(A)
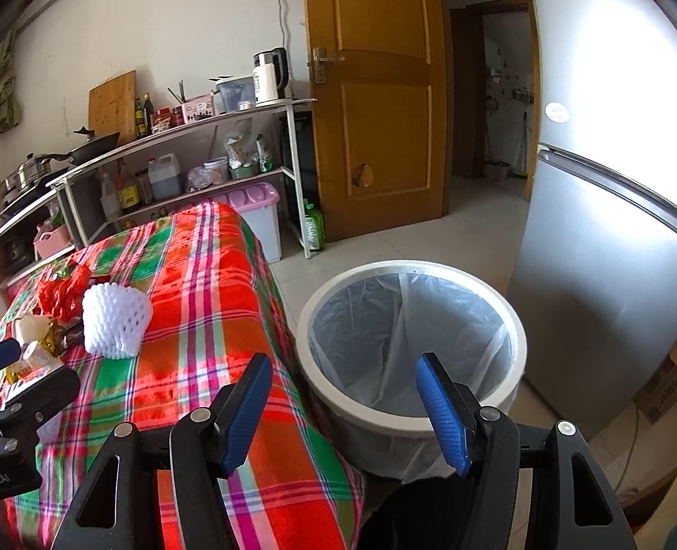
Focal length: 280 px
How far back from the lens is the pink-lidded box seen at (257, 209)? around 44.2 in
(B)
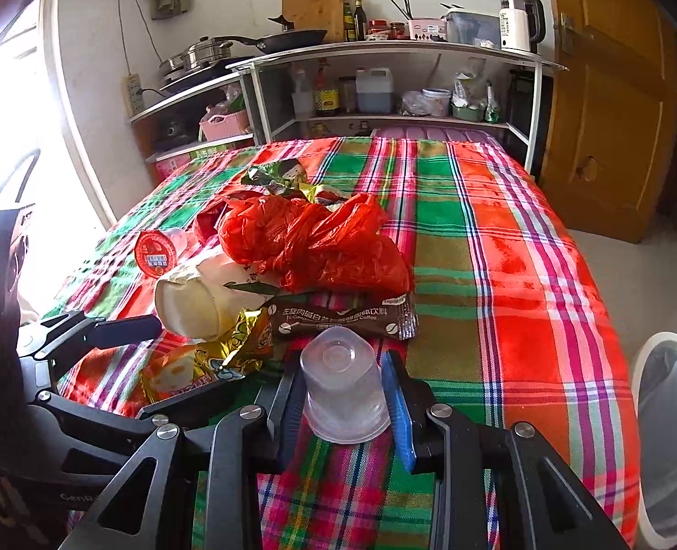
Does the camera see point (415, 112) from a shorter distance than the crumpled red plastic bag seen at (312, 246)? no
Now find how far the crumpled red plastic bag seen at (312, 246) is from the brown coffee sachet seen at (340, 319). around 1.7 in
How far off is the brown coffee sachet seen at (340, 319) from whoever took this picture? around 6.0 in
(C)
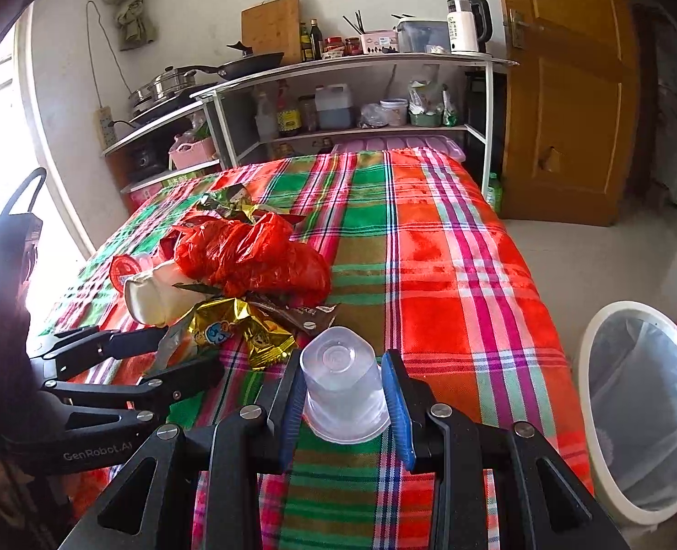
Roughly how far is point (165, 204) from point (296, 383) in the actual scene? around 19.0 in
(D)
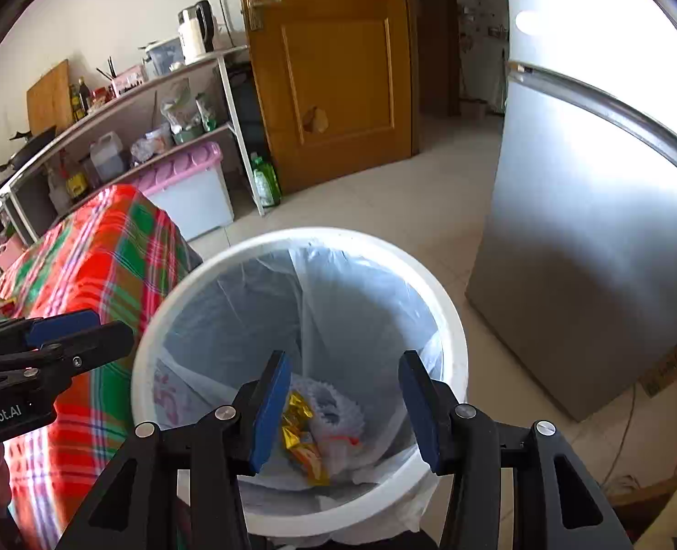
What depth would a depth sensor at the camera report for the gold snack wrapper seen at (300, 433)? around 10.7 in
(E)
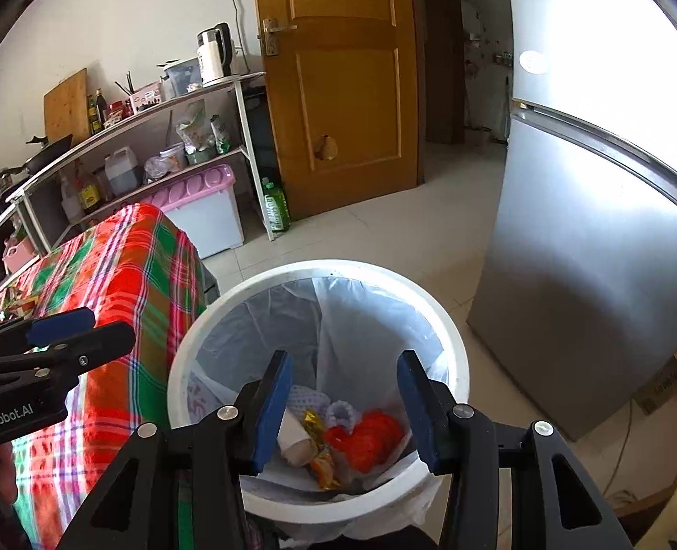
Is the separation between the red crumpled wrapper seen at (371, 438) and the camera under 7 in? no
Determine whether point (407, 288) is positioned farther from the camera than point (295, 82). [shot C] no
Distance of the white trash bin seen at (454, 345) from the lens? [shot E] around 7.7 in
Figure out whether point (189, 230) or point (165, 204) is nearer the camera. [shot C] point (189, 230)
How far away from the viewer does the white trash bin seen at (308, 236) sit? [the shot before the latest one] around 10.1 in
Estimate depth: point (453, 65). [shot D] around 76.4 in
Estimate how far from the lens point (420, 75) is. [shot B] around 40.2 in
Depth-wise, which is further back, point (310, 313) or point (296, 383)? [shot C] point (310, 313)
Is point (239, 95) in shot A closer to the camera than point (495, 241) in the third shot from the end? no
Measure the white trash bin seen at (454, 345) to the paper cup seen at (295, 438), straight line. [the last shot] around 7.3 in
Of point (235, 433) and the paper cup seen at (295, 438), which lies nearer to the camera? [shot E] point (235, 433)
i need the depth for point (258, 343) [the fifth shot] around 11.8 in
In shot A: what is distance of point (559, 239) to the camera around 18.7 in
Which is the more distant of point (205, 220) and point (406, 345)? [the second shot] point (205, 220)
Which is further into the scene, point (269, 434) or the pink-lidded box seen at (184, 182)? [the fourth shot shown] the pink-lidded box seen at (184, 182)
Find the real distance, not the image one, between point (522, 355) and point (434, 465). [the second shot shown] around 4.0 in
